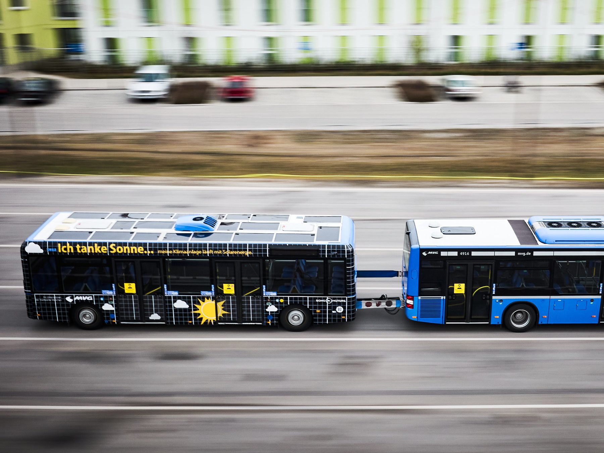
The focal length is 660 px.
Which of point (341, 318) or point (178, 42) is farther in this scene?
point (178, 42)

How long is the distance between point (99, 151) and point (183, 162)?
551 cm

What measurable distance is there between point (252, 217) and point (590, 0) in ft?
172

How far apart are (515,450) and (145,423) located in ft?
24.5

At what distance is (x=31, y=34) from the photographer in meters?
62.7

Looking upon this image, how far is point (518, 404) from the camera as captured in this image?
47.0 ft

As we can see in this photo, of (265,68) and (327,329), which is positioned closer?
(327,329)

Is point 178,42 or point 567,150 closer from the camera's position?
point 567,150

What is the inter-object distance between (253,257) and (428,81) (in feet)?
135

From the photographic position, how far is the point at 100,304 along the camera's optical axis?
57.1ft

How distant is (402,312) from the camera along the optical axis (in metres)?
18.9

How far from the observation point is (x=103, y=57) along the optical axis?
59.7 metres

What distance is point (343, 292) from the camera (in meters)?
17.0

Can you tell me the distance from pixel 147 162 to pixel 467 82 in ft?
81.9

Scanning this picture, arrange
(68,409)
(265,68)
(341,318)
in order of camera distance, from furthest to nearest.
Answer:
(265,68), (341,318), (68,409)

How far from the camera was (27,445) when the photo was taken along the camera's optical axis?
515 inches

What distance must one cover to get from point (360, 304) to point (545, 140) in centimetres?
2615

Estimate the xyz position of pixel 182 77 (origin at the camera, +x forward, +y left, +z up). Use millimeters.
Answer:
(55344, 10058, 12477)

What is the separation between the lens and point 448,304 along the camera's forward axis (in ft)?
56.1

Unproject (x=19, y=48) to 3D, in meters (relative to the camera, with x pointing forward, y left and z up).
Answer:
(62.38, 26.71, 16.82)

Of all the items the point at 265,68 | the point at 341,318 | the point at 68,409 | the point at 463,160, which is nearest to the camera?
the point at 68,409

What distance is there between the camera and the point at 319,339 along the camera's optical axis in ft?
56.6

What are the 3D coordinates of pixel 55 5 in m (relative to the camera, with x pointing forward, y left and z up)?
(61.47, 22.98, 20.58)
